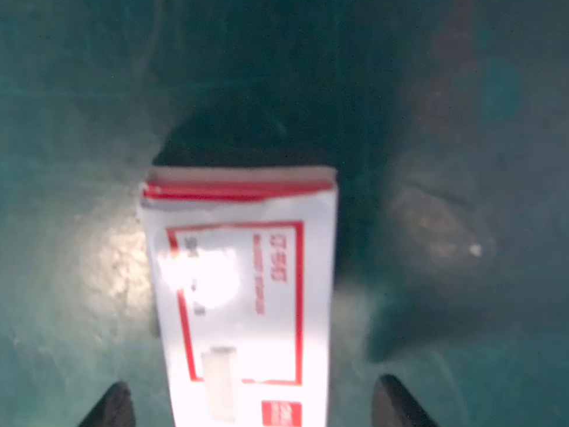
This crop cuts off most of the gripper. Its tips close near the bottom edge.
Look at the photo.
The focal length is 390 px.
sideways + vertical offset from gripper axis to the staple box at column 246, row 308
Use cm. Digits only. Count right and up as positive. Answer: [+0.1, +2.8]
